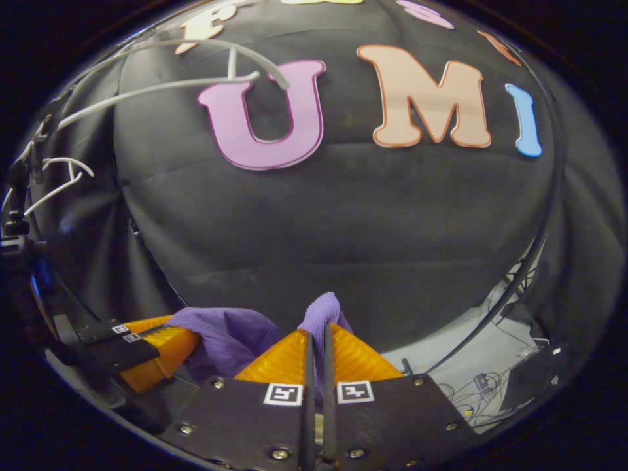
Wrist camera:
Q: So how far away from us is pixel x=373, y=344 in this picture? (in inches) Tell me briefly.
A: Pixel x=373, y=344 appears at a camera distance of 33.4 in.
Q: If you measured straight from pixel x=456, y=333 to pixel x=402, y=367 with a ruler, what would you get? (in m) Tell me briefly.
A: Pixel x=456, y=333 and pixel x=402, y=367 are 0.413 m apart.
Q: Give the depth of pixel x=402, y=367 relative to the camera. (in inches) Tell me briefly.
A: The camera is separated from pixel x=402, y=367 by 32.4 in.
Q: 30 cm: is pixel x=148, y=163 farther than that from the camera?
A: Yes.
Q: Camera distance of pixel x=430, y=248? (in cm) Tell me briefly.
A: The depth of pixel x=430, y=248 is 53.4 cm.
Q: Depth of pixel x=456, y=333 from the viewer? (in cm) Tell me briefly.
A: From where the picture was taken, pixel x=456, y=333 is about 90.0 cm away.
